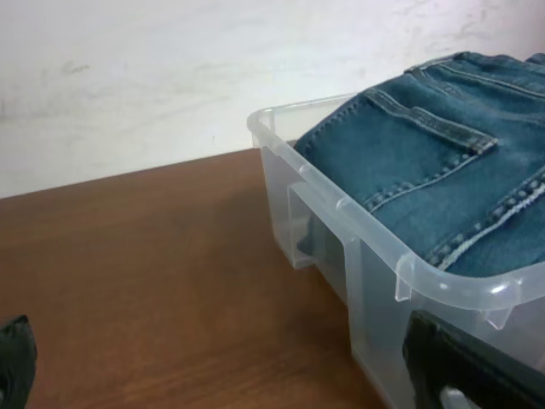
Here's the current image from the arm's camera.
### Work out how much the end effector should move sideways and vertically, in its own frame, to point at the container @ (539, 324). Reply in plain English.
Move the gripper 6.3 inches right and 2.7 inches down.

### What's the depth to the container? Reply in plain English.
7.5 inches from the camera.

